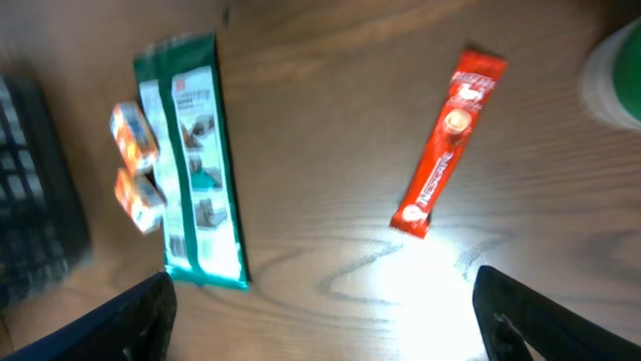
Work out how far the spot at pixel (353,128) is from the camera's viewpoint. Approx. 30.3cm.
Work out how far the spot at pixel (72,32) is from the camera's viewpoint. Approx. 46.4cm.
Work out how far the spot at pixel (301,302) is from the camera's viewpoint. Approx. 36.7cm.
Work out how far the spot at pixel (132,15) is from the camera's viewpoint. Approx. 40.4cm.
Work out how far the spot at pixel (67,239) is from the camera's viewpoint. Approx. 51.2cm.
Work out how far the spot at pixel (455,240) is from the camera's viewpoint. Approx. 28.0cm.
